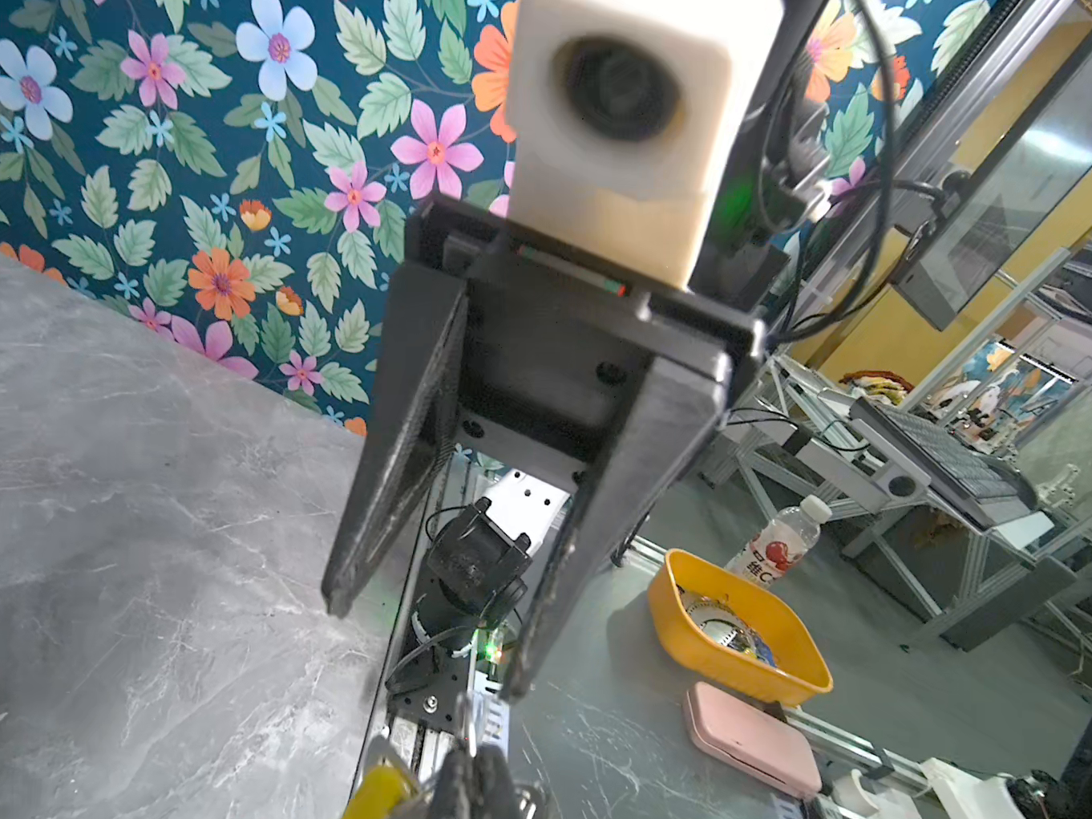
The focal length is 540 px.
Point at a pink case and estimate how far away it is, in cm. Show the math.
Pixel: (736, 734)
Opposite edges: (684, 706), (819, 775)
Size in the image = √((819 - 684)² + (775 - 706)²) = 152 px
Actual size ≈ 17.2 cm
Depth = focal length · actual size / size in the image = 540 · 17.2 / 152 = 61.1 cm
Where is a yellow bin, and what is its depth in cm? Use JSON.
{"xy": [790, 683], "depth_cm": 67.4}
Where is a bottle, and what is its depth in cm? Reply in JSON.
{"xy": [790, 537], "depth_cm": 81.3}
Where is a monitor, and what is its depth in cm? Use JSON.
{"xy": [1046, 152], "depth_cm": 47.9}
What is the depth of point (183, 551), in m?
0.484
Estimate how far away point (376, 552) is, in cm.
14.0
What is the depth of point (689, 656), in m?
0.669
